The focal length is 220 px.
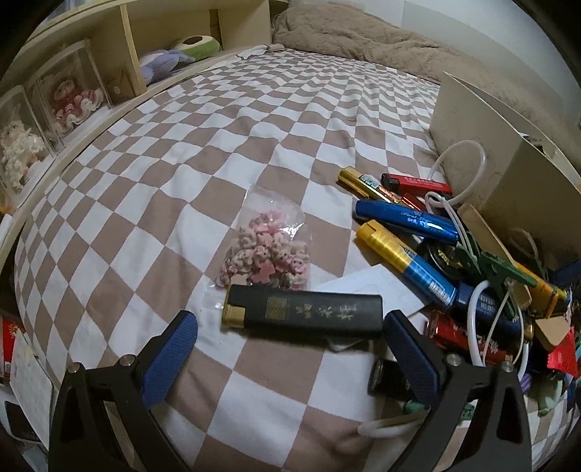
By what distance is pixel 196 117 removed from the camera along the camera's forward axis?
252mm

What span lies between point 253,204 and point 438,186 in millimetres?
179

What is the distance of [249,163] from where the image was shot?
189 mm

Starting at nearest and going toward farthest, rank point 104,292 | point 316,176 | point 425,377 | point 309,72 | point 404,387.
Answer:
point 425,377 → point 404,387 → point 104,292 → point 316,176 → point 309,72

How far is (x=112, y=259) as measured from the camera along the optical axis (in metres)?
0.13

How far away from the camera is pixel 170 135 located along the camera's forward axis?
0.22 metres

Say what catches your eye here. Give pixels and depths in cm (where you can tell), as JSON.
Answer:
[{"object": "box", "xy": [472, 119]}, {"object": "gold cap", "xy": [235, 316], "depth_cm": 10.4}]

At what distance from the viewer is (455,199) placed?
0.15m

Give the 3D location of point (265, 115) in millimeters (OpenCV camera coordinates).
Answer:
(-30, -175, 255)

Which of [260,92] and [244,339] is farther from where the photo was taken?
[260,92]

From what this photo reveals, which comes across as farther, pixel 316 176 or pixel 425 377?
pixel 316 176

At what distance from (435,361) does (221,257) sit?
0.12m

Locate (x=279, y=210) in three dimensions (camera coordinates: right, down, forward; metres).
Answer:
(-0.006, -0.027, 0.156)

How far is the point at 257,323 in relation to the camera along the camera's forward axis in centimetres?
10.3

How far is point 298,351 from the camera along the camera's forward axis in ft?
0.34

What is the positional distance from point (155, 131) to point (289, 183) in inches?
8.69

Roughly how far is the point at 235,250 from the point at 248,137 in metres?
0.15

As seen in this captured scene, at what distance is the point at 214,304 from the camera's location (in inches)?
4.49
